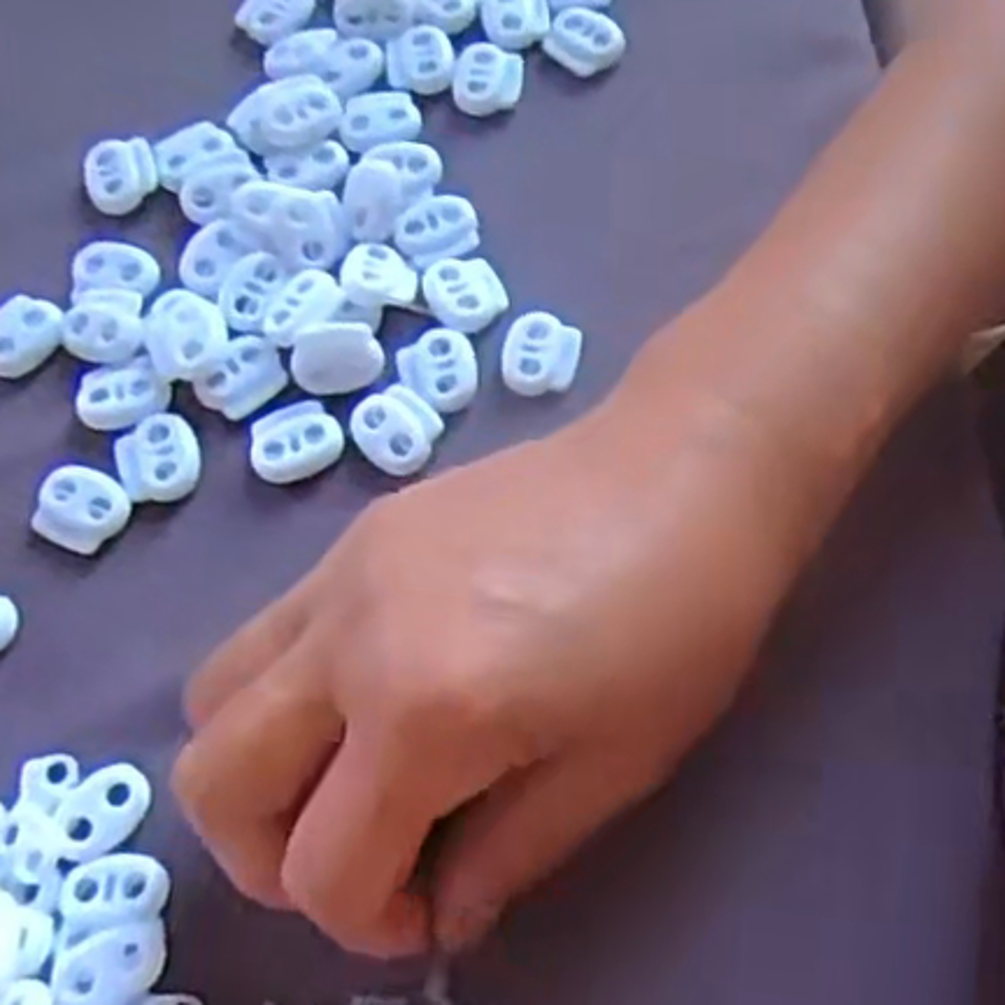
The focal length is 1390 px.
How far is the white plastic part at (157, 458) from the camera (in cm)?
33.7
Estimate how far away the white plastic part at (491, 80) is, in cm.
38.7
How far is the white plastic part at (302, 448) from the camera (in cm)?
34.2
